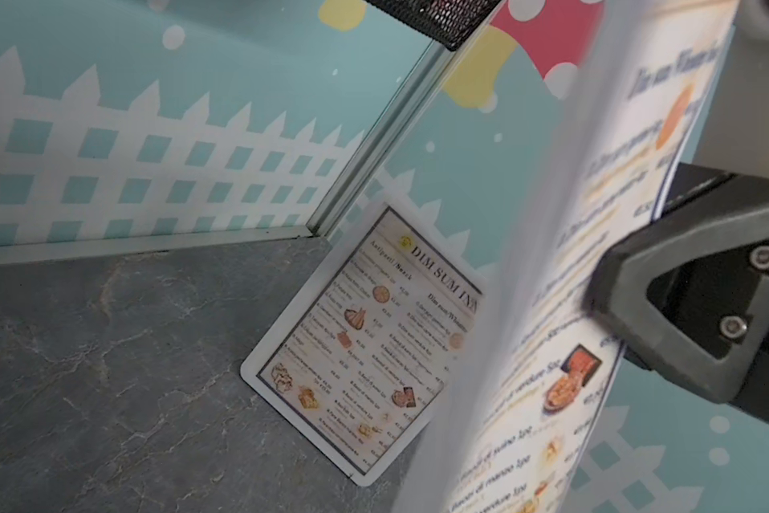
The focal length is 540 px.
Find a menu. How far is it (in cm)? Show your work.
Location: (354, 361)
Edges: (300, 427), (450, 258)
Apparent size = sqrt((450 - 300)^2 + (427 - 258)^2) = 226 px
Physical size: about 20.7 cm
Distance from the camera = focal length * physical size / apparent size = 540 * 20.7 / 226 = 49.5 cm
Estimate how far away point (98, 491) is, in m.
0.367
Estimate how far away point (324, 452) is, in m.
0.522
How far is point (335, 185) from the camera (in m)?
0.841
